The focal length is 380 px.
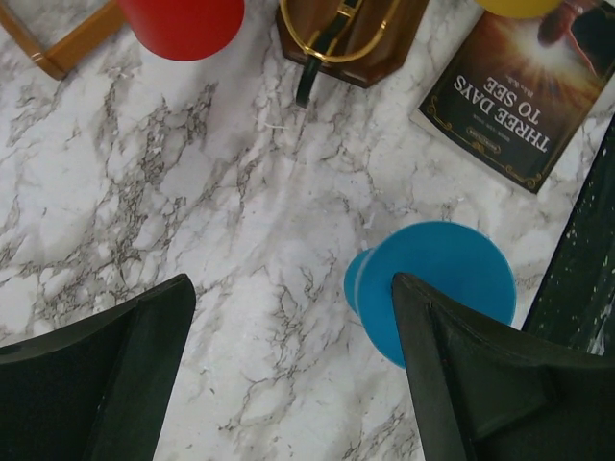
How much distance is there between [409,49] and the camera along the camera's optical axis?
1.242 ft

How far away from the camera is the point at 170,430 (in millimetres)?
354

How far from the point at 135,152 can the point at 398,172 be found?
10.35 inches

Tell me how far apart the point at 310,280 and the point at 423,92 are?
0.220 meters

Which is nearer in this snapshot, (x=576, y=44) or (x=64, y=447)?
(x=64, y=447)

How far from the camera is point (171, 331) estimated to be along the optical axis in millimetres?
125

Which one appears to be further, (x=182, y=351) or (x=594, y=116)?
(x=594, y=116)

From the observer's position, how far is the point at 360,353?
35.9 cm

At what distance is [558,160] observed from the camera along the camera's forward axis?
37.2 cm

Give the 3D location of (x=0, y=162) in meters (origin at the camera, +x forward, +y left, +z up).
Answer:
(0.376, 0.314, 0.074)

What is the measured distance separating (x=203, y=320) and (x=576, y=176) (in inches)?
15.49

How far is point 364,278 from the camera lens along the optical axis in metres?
0.202

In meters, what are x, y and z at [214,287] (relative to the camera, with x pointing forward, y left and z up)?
(0.365, 0.093, -0.050)

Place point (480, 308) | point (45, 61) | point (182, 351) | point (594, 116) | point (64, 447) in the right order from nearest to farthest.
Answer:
point (64, 447)
point (182, 351)
point (480, 308)
point (45, 61)
point (594, 116)

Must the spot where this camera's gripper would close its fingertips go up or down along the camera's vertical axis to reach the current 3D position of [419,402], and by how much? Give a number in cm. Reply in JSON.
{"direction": "down", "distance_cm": 3.4}

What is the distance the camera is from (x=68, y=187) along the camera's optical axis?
0.374 meters

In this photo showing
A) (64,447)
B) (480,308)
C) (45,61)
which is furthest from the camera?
(45,61)

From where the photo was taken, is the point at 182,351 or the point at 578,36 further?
the point at 578,36

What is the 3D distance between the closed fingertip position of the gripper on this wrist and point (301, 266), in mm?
217

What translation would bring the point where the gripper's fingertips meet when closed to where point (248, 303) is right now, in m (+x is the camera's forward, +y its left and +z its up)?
(0.214, 0.053, -0.046)

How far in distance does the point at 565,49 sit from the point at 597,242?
7.65 inches

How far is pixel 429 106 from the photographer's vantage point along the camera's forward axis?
0.353 meters

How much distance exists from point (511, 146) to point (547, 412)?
366mm

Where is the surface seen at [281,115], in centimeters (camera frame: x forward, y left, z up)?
(37.8, 3.0, 12.0)

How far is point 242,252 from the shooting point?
0.367m

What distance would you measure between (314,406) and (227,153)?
0.853 feet

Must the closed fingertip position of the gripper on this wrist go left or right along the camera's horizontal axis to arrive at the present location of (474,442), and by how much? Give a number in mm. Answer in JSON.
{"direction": "right", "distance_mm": 42}
